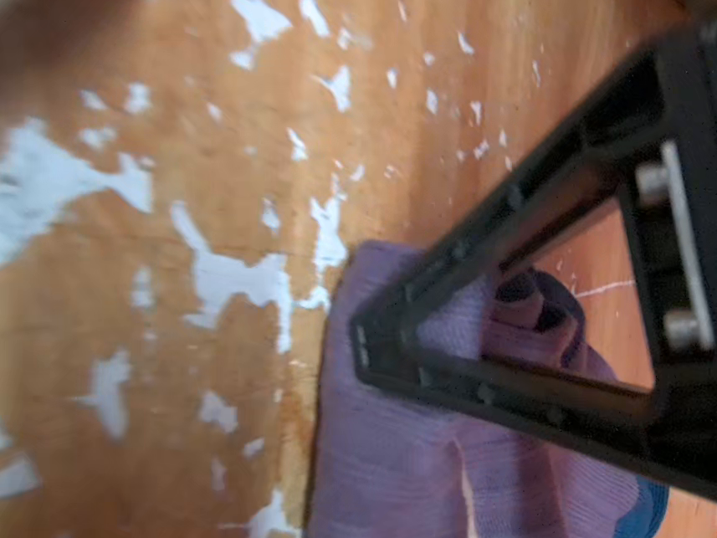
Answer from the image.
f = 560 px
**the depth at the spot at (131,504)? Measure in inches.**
4.1 inches.

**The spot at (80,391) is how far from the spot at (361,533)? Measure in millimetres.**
63 millimetres.

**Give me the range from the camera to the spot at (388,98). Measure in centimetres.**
15.0 centimetres.

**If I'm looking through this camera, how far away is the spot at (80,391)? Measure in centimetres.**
9.9 centimetres.

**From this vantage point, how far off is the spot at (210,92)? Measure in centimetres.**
11.5 centimetres.

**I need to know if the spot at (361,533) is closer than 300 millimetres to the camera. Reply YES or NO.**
YES.

